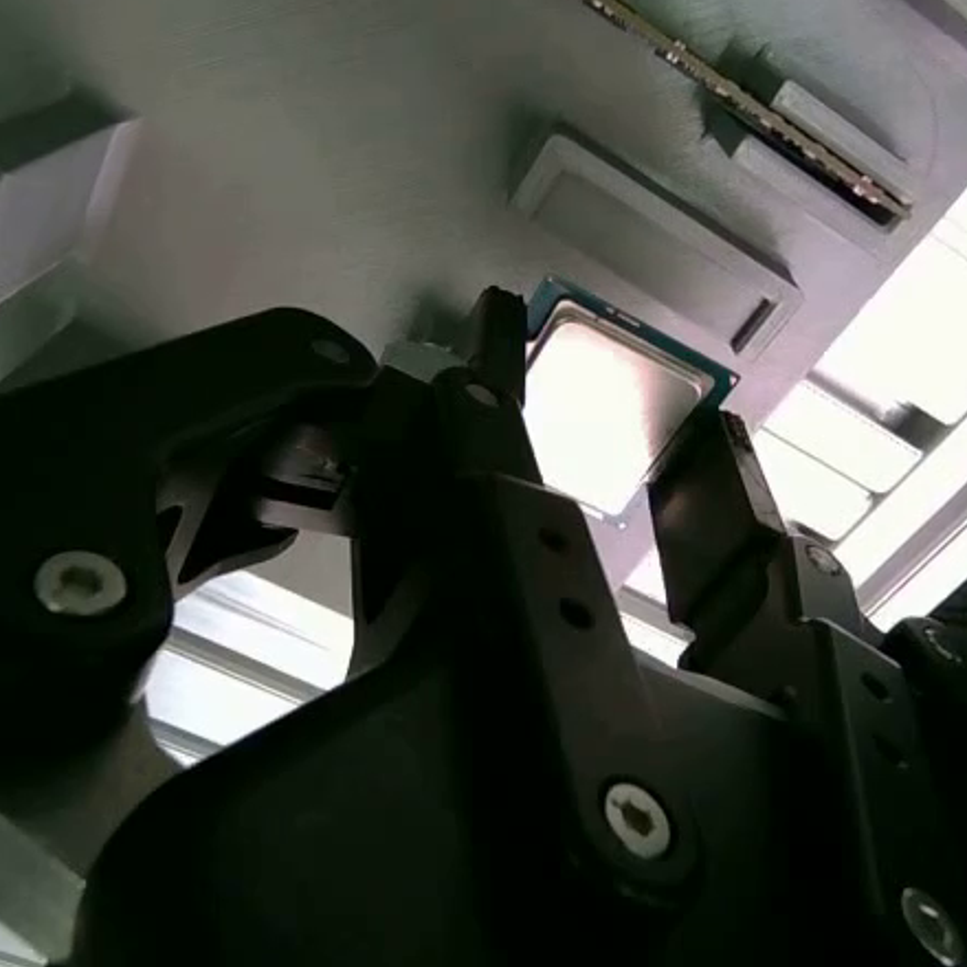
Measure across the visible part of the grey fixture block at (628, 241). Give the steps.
True size ~ 5.8 cm
Edges: (526, 174), (774, 337)
Size in pixels = sqrt((774 - 526)**2 + (337 - 174)**2) = 297 px
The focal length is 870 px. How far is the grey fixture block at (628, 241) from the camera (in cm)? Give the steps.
Distance = focal length * true size / size in pixels = 870 * 5.8 / 297 = 17.0 cm
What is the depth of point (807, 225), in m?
0.171
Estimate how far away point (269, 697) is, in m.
0.255
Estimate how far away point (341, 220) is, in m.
0.173
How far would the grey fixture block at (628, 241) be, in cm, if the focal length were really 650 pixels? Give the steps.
Distance = focal length * true size / size in pixels = 650 * 5.8 / 297 = 12.7 cm
